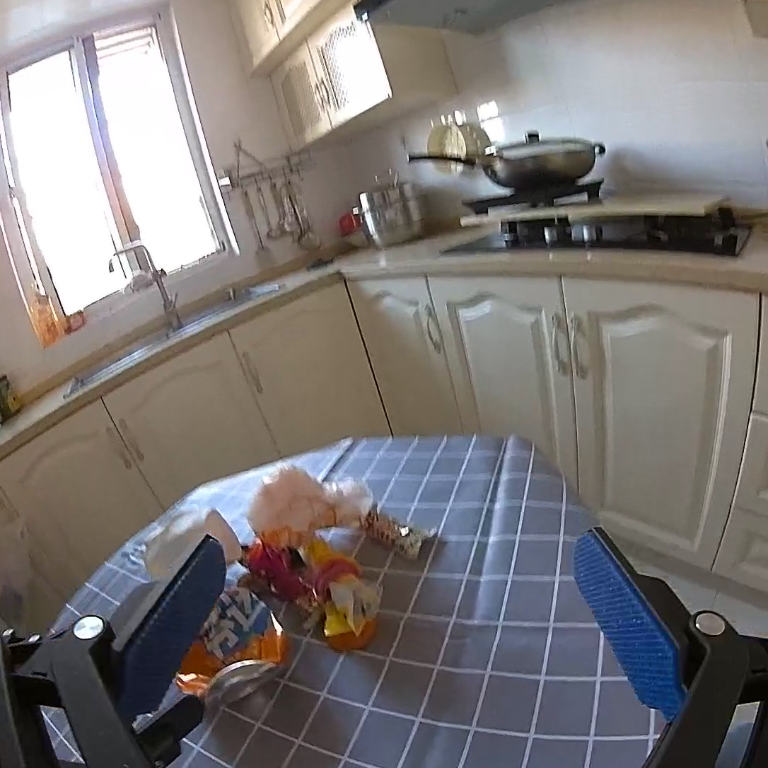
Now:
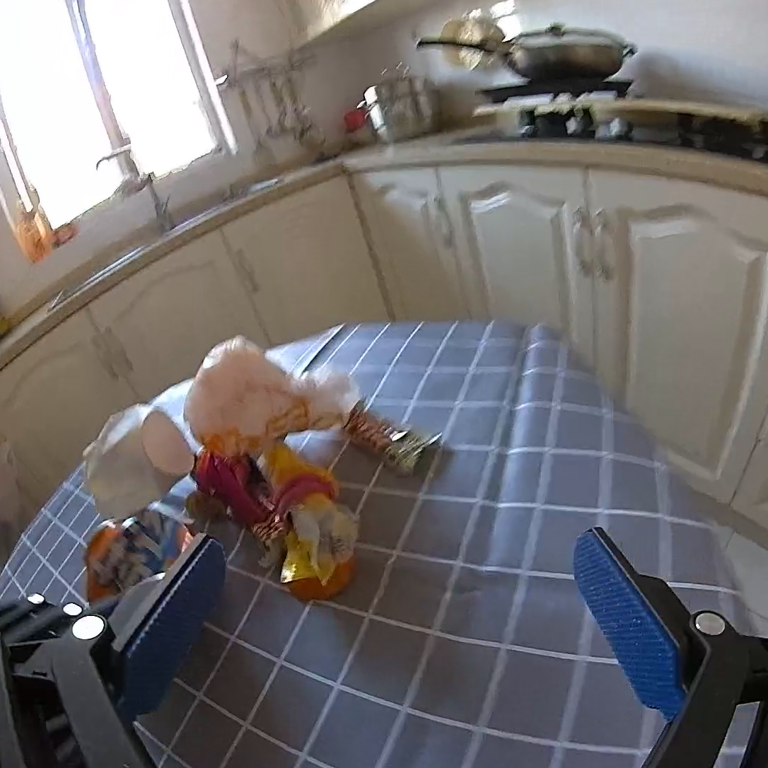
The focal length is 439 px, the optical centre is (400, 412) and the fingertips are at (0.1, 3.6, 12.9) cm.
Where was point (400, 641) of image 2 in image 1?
[412, 674]
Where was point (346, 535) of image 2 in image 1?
[373, 601]
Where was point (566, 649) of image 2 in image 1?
[533, 672]
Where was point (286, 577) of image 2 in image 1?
[326, 633]
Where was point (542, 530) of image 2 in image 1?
[513, 595]
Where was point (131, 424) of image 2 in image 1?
[193, 520]
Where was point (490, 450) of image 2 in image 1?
[474, 539]
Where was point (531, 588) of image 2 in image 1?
[506, 633]
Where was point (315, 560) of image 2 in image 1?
[350, 619]
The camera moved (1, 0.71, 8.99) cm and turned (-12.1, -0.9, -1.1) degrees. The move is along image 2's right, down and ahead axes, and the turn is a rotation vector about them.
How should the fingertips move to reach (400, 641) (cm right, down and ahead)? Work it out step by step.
Same point in image 1: (412, 674)
Lens distortion: too large to triangulate
Depth by eye ≈ 18.1 cm
Right of the camera ≈ 0.0 cm
Down from the camera ≈ 10.5 cm
Offset = (right, down, depth) − fingertips = (0.0, 10.5, 18.1) − (0.1, 3.6, 12.9) = (-0.1, 6.9, 5.2) cm
Would the fingertips close on that exact spot? no
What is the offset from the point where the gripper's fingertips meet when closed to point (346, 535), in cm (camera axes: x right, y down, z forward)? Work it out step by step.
Same point in image 1: (373, 601)
Lens distortion: too large to triangulate
Depth by eye ≈ 19.7 cm
Right of the camera ≈ -2.5 cm
Down from the camera ≈ 5.7 cm
Offset = (right, down, depth) − fingertips = (-2.5, 5.7, 19.7) − (0.1, 3.6, 12.9) = (-2.6, 2.1, 6.8) cm
Would the fingertips close on that exact spot? no
